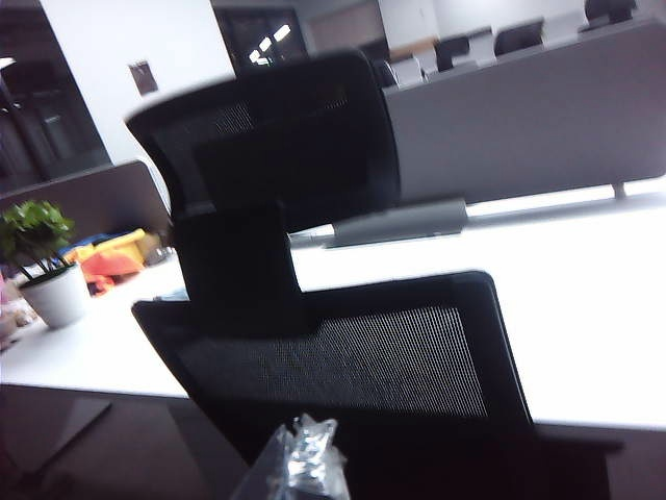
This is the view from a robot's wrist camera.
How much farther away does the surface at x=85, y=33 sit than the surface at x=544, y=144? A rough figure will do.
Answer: around 1677 millimeters
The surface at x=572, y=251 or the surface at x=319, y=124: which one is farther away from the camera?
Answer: the surface at x=572, y=251
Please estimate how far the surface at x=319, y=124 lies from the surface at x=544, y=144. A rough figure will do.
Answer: around 789 millimeters
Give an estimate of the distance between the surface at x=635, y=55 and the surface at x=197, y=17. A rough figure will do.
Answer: around 3261 millimeters
